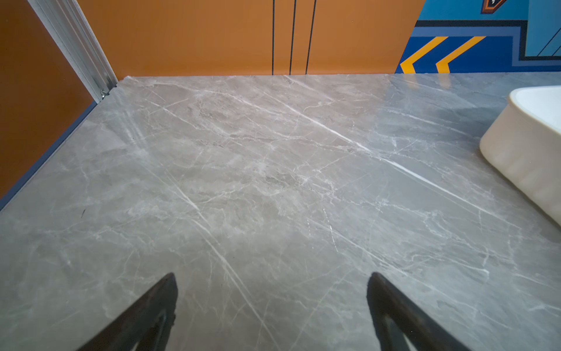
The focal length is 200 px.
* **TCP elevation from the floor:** 6.5cm.
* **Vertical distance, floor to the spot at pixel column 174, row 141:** 0.0cm.
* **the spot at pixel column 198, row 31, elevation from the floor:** 6.3cm.
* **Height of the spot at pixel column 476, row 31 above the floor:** 6.0cm.
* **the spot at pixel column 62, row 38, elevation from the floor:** 6.9cm.
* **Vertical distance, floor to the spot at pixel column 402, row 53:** 2.2cm.
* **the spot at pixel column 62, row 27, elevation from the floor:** 8.1cm.
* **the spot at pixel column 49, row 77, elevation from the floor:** 3.7cm.
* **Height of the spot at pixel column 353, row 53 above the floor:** 2.3cm.
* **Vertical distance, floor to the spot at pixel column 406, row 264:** 0.0cm.
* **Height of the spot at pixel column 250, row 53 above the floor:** 2.7cm.
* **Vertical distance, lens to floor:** 16.9cm.
